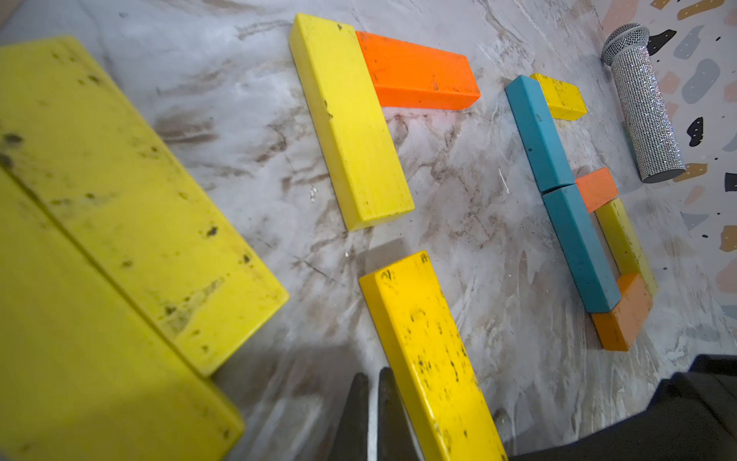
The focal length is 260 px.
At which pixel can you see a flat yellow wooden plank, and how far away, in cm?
(431,350), 9.9 cm

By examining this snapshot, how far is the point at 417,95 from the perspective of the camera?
0.464 feet

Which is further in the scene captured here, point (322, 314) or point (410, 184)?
point (410, 184)

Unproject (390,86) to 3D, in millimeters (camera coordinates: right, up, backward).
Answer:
(13, 70, -127)

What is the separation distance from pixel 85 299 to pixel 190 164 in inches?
1.82

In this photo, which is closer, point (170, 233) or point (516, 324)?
point (170, 233)

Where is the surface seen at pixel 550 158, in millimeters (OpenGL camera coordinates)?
(142, 58, -197)

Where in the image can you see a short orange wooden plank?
(624, 315)

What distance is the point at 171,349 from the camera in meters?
0.068

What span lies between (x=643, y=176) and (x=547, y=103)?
10.21 inches

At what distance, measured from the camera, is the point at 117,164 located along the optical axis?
7.0cm

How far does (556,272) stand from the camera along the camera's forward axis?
0.188 m

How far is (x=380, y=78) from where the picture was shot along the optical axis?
125 mm

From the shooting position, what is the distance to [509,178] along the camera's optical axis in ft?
0.617

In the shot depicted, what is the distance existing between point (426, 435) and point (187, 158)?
125 millimetres

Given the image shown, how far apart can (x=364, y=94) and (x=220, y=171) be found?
6.8 centimetres

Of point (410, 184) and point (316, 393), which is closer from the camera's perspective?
point (316, 393)

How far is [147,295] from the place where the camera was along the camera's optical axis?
2.62 inches

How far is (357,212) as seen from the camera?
0.100 metres
